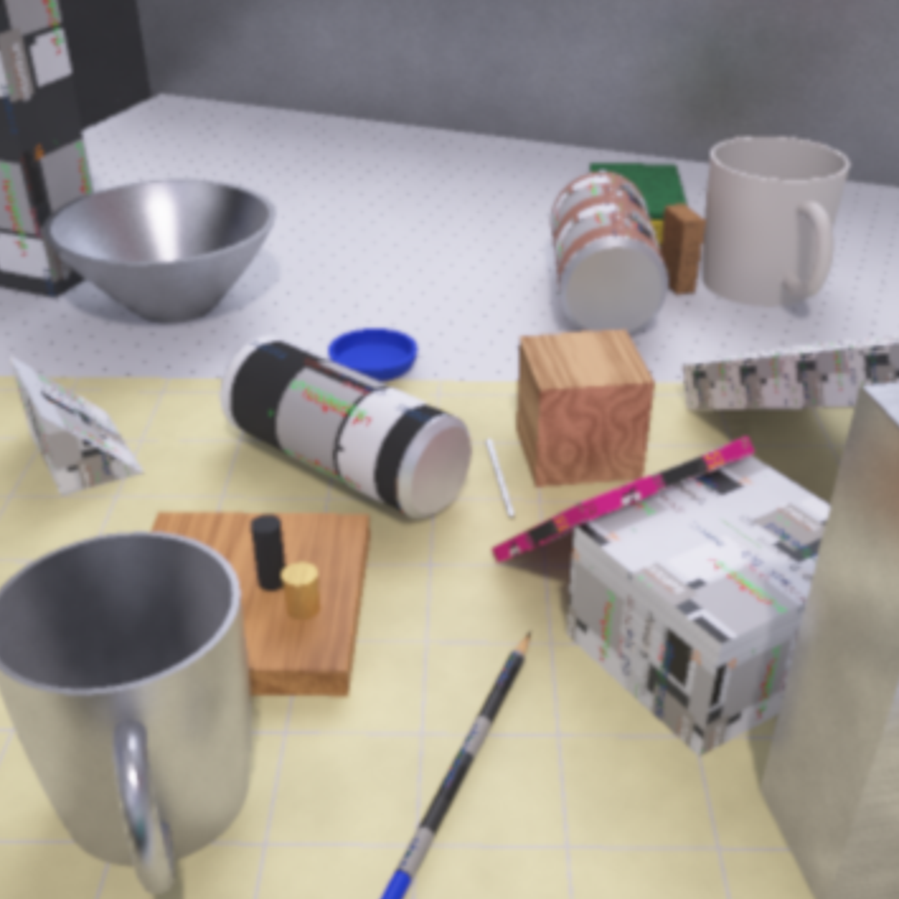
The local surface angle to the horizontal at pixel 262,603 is 2 degrees.
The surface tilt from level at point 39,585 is 89 degrees.
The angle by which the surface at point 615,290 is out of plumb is 0 degrees.
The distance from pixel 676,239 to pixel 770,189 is 7 centimetres.
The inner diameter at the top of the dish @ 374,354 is 5 centimetres.
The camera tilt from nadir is 58 degrees.
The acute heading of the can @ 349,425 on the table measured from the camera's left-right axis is 40 degrees.
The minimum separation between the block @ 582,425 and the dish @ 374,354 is 8 centimetres.
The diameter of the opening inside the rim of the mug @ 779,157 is 8 centimetres.
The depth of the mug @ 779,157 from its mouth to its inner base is 8 centimetres.
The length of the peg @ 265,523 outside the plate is 3 centimetres.
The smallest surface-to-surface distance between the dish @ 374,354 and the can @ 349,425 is 4 centimetres.
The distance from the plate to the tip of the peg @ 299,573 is 2 centimetres.
